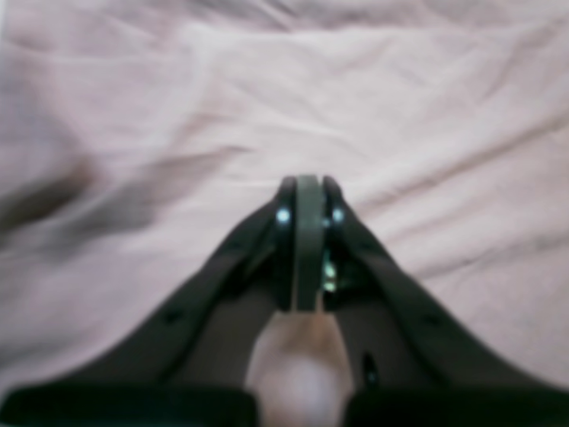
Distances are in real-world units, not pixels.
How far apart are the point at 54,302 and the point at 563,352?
29.4 cm

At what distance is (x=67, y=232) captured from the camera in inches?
6.11

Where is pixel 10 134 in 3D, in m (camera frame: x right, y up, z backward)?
(-0.128, 0.037, -0.156)

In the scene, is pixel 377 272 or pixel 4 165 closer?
pixel 377 272

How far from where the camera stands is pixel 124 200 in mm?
162

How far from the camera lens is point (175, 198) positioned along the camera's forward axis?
0.548 feet

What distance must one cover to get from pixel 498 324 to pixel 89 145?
0.250 metres

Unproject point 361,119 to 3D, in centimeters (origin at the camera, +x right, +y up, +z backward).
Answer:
(4.6, 5.6, -19.1)

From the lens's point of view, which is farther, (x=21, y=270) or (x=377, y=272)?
(x=21, y=270)

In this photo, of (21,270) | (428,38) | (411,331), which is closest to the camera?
(411,331)

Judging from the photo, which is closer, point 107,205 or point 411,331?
point 411,331

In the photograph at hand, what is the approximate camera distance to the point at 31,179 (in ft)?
0.510

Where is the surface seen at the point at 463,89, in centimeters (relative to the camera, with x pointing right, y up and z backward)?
(11.9, 8.2, -20.7)

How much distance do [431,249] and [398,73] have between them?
0.366 feet

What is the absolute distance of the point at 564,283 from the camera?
0.203 meters

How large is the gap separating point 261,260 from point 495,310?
0.178 m

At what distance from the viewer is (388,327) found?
0.066 m

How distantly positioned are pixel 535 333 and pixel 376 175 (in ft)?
0.477

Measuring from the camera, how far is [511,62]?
21.7cm

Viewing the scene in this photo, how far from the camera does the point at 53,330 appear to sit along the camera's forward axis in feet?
0.484

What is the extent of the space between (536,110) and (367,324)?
231mm

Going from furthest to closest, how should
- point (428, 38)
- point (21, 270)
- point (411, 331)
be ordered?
point (428, 38) > point (21, 270) > point (411, 331)

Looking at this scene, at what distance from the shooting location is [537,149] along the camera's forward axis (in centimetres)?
21.2
